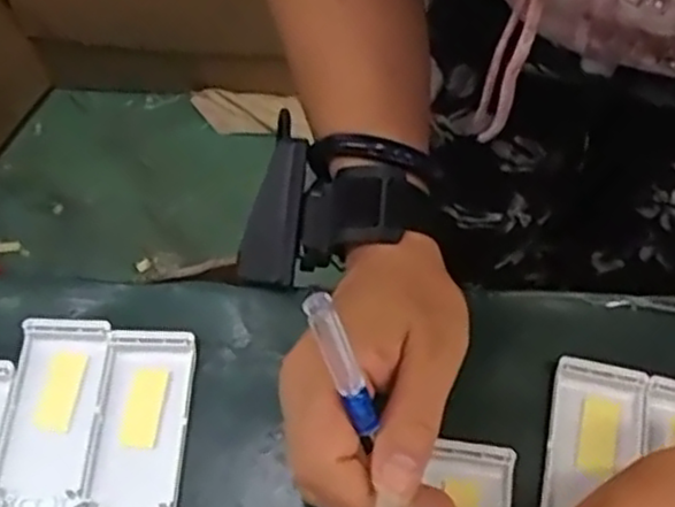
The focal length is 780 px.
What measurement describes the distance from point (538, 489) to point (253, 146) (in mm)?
1045

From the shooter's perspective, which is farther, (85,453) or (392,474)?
(85,453)

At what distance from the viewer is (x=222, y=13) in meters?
1.250

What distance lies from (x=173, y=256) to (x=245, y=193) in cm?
15.9

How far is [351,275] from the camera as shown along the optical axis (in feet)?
1.100

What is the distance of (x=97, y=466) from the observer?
338 mm

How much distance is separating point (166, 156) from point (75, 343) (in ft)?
3.233

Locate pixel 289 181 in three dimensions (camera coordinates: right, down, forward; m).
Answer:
(-0.022, -0.034, 0.363)

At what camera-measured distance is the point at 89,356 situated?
356 millimetres

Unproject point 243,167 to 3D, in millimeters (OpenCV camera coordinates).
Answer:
(-156, -143, 1292)

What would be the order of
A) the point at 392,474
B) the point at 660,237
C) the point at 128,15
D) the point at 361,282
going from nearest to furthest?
the point at 392,474, the point at 361,282, the point at 660,237, the point at 128,15

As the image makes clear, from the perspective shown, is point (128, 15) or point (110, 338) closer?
point (110, 338)

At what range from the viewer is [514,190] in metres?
0.628

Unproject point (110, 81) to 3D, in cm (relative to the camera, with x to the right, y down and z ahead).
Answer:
(-39.0, -29.7, 134.5)

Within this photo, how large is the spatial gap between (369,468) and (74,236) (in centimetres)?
102.7

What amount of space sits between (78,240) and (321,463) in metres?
1.018

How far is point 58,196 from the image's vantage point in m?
1.246

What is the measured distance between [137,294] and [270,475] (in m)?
0.105

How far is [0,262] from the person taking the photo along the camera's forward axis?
1.230 meters

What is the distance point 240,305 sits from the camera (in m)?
0.371

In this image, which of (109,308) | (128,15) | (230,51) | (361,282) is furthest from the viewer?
(230,51)

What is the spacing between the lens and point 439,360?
0.971 ft

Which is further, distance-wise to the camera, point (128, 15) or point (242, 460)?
point (128, 15)
